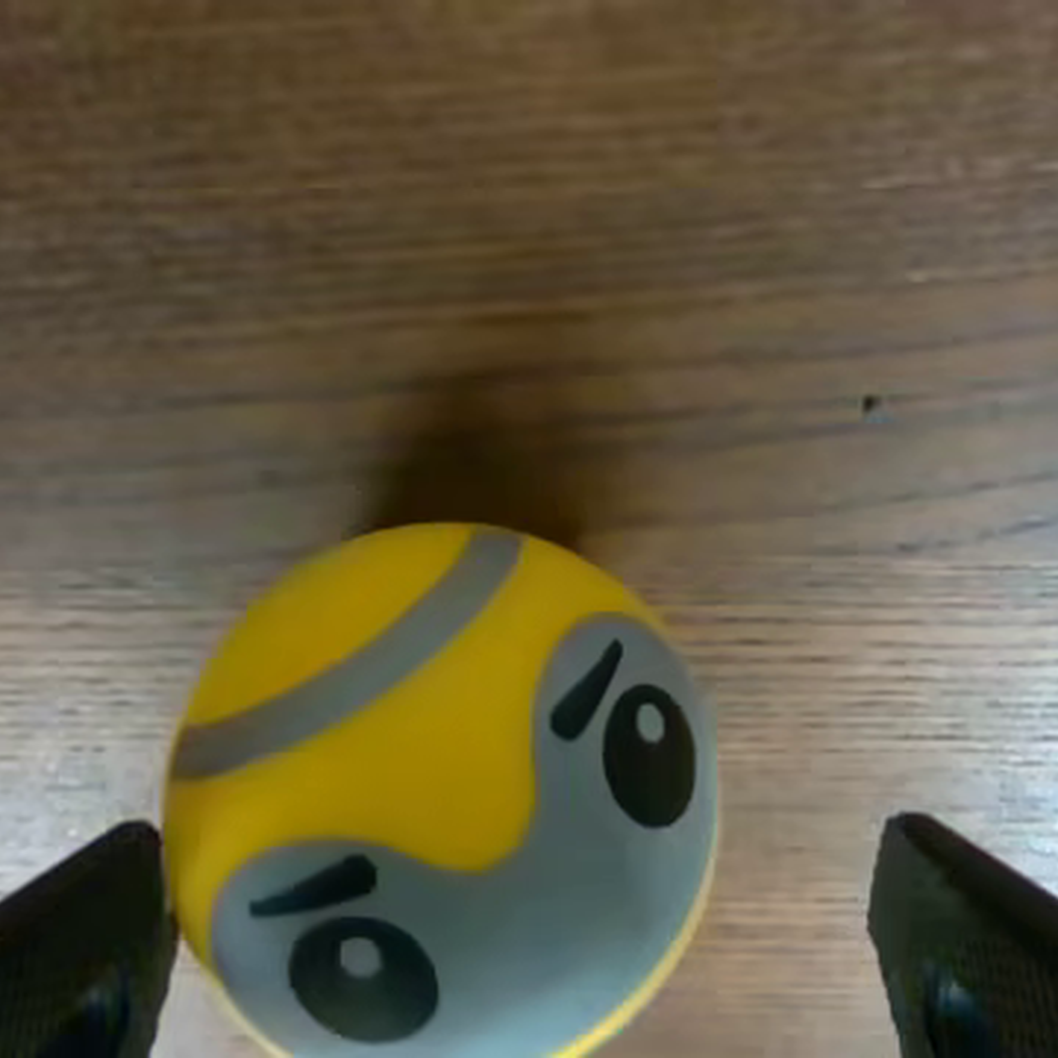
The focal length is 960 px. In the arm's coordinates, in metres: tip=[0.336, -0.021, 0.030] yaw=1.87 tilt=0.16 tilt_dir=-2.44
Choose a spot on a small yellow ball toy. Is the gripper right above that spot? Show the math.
Small yellow ball toy: pixel (442, 797)
Where the gripper would land: (522, 868)
Error right in the picture ≈ -0.007 m
Error up in the picture ≈ 0.013 m
Picture right, in the arm's axes = (cos(yaw), sin(yaw)) = (cos(1.87), sin(1.87)) = (-0.295, 0.956)
Picture up, in the arm's axes = (-sin(yaw), cos(yaw)) = (-0.956, -0.295)
Move = error right * picture right + error up * picture up = -0.007 * (-0.295, 0.956) + 0.013 * (-0.956, -0.295) = (-0.010, -0.011) m
New position = tip + move = (0.336, -0.021) + (-0.010, -0.011) = (0.326, -0.032) m
Distance to move = sqrt((-0.010)^2 + (-0.011)^2) = 0.015 m
Lined up (within 0.02 m)? 0.015 < 0.02, so yes
